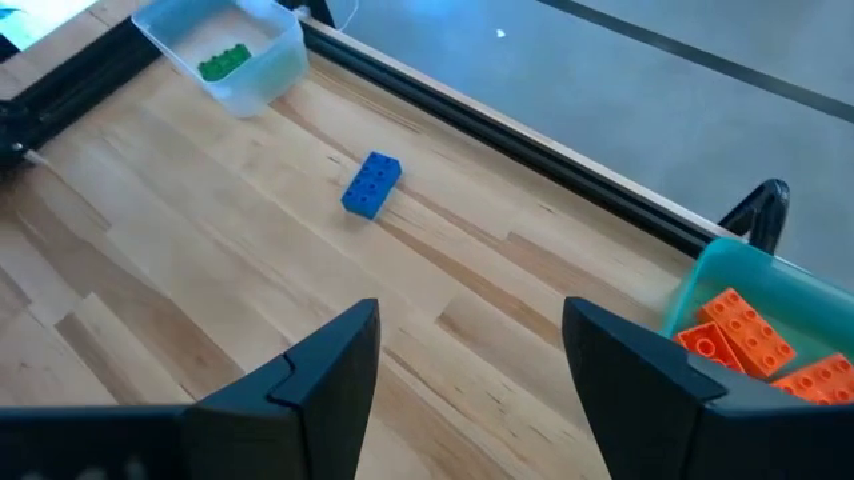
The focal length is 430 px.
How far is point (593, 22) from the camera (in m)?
1.74
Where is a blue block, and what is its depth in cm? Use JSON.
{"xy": [378, 175], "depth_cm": 43.6}
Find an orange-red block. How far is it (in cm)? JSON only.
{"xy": [763, 352], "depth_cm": 32.7}
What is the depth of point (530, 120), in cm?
153.5
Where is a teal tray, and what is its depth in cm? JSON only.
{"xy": [805, 307], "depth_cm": 33.3}
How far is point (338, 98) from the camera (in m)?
0.52
